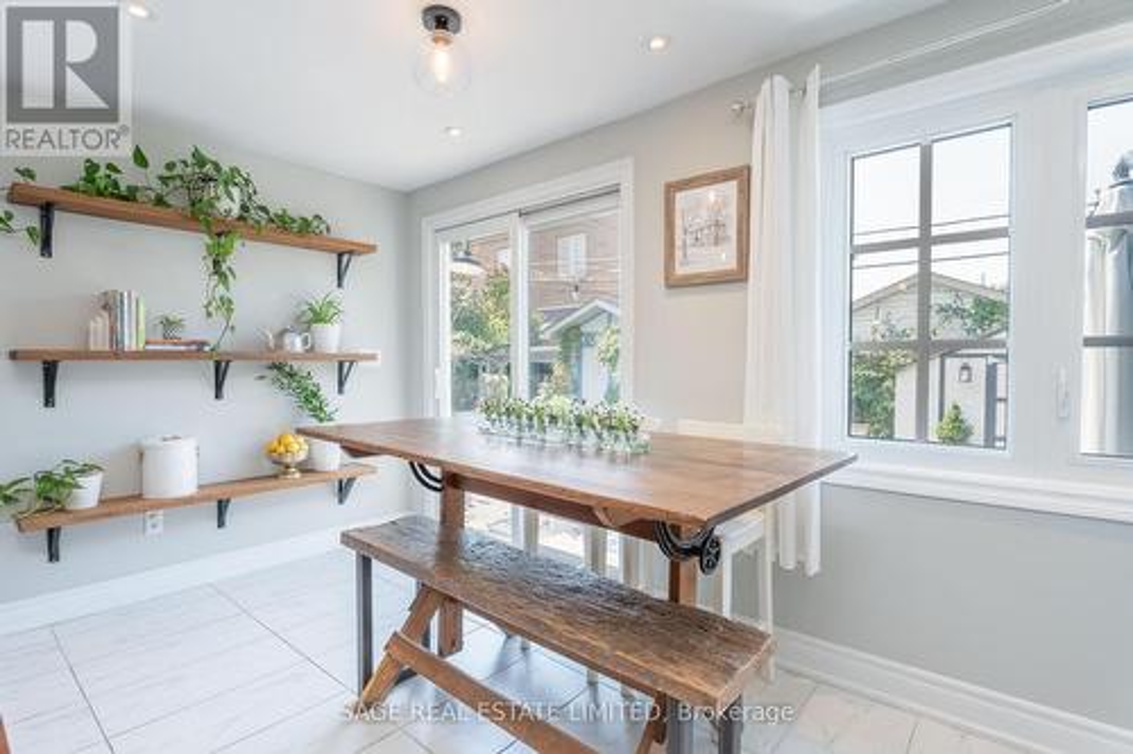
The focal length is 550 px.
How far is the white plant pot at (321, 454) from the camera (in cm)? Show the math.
Edges: (306, 454), (342, 454)
True span ≈ 22.0 cm
Span in pixels = 342 - 306 = 36 px
Distance = focal length * true span / span in pixels = 550 * 22.0 / 36 = 336.1 cm
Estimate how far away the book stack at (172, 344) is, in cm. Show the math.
Edges: (145, 344), (210, 344)
True span ≈ 33.3 cm
Span in pixels = 210 - 145 = 65 px
Distance = focal length * true span / span in pixels = 550 * 33.3 / 65 = 281.8 cm
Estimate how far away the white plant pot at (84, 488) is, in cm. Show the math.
Edges: (84, 473), (84, 509)
True span ≈ 16.5 cm
Span in pixels = 509 - 473 = 36 px
Distance = focal length * true span / span in pixels = 550 * 16.5 / 36 = 252.1 cm
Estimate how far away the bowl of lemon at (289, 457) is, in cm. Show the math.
Edges: (286, 432), (286, 477)
True span ≈ 26.8 cm
Span in pixels = 477 - 432 = 45 px
Distance = focal length * true span / span in pixels = 550 * 26.8 / 45 = 327.6 cm
